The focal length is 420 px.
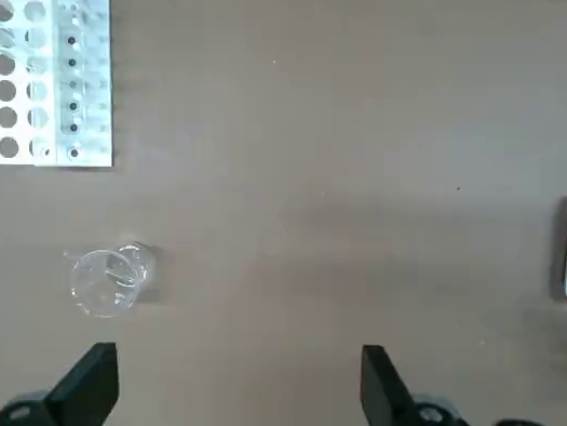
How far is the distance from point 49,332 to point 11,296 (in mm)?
71

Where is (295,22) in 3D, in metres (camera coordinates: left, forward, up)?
(-0.015, 0.555, 0.252)

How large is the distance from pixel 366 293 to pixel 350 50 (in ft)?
1.086

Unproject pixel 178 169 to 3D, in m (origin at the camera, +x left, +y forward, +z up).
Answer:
(0.141, 0.557, 0.058)

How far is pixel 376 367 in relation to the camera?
0.399 feet

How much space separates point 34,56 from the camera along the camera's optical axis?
443 millimetres

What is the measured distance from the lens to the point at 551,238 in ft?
1.976

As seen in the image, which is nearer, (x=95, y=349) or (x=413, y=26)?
(x=95, y=349)

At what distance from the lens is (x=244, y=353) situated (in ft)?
1.907

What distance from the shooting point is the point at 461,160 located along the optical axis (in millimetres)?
585

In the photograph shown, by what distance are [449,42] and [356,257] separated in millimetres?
316

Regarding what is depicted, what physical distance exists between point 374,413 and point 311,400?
1.689ft

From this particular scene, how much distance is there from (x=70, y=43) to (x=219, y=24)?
7.52 inches

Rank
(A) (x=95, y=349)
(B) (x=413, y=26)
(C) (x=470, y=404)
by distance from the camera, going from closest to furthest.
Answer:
(A) (x=95, y=349) < (B) (x=413, y=26) < (C) (x=470, y=404)

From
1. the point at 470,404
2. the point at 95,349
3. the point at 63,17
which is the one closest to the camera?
the point at 95,349

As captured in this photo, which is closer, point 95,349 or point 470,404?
point 95,349

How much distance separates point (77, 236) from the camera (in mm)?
553

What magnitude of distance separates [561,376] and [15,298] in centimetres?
78.0

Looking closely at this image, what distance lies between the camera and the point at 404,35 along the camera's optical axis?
56.7 centimetres

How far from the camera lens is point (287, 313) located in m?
0.582

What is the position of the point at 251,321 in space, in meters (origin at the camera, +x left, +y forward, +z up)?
(0.045, 0.579, -0.151)

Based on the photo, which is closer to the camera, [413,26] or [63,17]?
[63,17]

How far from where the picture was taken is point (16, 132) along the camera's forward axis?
44.8cm
